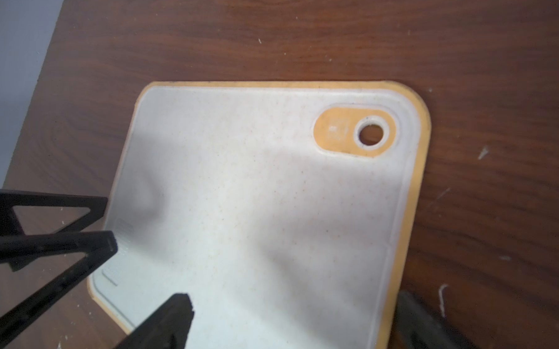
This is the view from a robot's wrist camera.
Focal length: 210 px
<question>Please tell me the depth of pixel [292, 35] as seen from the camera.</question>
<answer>14.8 centimetres from the camera.</answer>
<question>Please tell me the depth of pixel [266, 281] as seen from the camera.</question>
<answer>12.3 centimetres from the camera.</answer>
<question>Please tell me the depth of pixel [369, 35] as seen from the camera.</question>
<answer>12.2 centimetres from the camera.</answer>
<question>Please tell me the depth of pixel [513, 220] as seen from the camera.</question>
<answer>8.1 centimetres from the camera.</answer>
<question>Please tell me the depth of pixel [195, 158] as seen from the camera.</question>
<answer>17.0 centimetres from the camera.</answer>
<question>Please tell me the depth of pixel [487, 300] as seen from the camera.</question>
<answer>8.0 centimetres from the camera.</answer>
